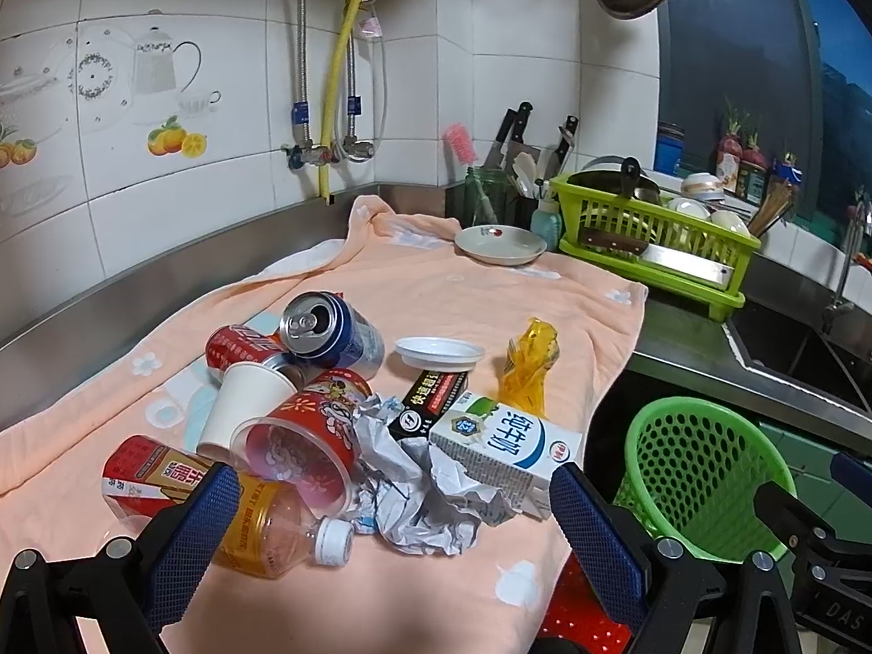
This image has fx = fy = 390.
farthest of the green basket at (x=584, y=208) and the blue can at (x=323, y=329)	the green basket
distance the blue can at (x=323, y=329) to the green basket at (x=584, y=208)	21 in
